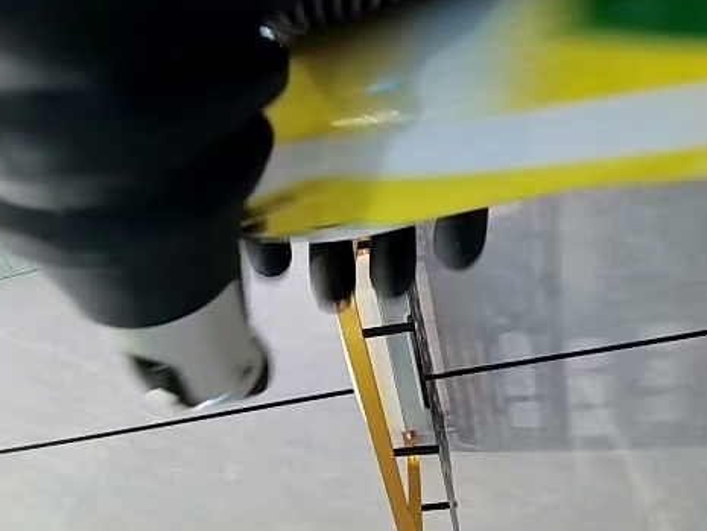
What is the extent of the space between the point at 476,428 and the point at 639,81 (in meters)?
0.492

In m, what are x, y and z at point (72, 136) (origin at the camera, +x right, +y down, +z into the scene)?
(-0.035, -0.016, 0.061)

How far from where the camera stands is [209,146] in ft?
0.232

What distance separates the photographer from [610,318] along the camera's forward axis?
47.7 centimetres

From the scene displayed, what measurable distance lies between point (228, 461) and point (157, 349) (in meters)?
0.489

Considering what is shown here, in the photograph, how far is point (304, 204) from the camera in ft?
0.432

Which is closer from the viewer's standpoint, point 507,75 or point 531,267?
point 507,75

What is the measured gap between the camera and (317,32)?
0.389 feet

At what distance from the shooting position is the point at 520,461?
0.559m

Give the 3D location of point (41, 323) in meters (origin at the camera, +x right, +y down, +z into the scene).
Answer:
(-0.298, 0.055, 0.460)

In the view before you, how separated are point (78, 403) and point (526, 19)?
1.783ft

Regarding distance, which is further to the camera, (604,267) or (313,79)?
(604,267)

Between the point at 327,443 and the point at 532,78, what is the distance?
465 mm

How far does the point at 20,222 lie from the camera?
0.230ft

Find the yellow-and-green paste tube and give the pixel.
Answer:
(529, 102)

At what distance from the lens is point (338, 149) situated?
12.1 cm

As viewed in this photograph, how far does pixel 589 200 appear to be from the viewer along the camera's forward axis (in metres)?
0.427
